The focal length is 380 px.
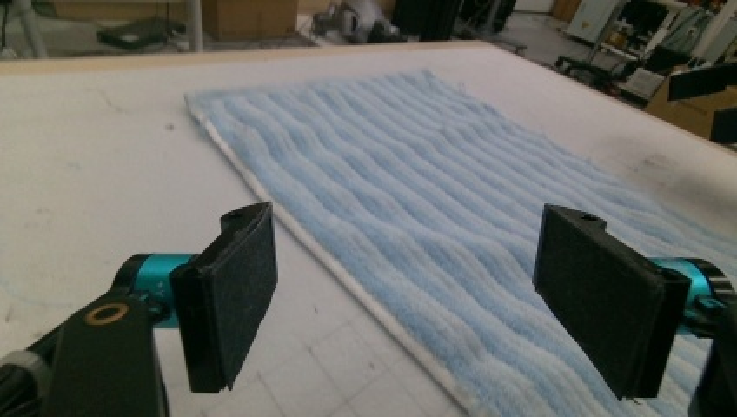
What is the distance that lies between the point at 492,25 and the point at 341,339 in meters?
3.793

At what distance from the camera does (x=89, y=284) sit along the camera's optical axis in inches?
5.64

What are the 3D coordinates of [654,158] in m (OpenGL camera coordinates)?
(0.281, 0.049, -0.368)

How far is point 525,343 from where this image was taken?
0.537 feet

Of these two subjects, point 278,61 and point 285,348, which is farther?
point 278,61

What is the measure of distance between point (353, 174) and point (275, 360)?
129 mm

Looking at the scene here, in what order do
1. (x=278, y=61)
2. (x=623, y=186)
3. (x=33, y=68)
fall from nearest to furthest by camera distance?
(x=33, y=68) < (x=623, y=186) < (x=278, y=61)

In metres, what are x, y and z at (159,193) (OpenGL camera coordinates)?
(-0.105, 0.007, -0.188)

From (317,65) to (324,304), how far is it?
28.1 centimetres

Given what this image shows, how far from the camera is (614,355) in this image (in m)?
0.073

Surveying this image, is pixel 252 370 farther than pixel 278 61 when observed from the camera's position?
No

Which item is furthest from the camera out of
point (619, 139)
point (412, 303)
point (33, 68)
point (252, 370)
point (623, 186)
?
point (619, 139)

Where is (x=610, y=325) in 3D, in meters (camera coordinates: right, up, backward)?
(0.048, -0.023, -0.075)

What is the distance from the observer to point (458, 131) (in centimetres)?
32.1

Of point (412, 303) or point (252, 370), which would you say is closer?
point (252, 370)

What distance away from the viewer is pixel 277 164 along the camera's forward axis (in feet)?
0.750

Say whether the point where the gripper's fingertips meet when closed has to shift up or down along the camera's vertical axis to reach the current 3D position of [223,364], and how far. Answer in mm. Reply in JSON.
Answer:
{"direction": "down", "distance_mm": 22}

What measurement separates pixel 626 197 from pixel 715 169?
181mm

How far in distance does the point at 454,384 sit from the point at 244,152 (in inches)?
6.81

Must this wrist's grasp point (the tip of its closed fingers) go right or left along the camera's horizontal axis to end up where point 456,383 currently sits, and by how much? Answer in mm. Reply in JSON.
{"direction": "right", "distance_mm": 24}

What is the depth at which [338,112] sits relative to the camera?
302 mm

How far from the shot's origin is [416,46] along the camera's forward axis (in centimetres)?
50.5

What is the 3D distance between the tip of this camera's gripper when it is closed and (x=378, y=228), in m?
0.090

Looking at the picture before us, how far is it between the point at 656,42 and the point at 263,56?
388.0 centimetres

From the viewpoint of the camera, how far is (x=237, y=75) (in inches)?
12.41

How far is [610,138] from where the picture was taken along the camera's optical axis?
389 mm

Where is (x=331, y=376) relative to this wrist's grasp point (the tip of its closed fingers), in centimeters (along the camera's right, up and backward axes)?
(-2.3, -5.3, -2.2)
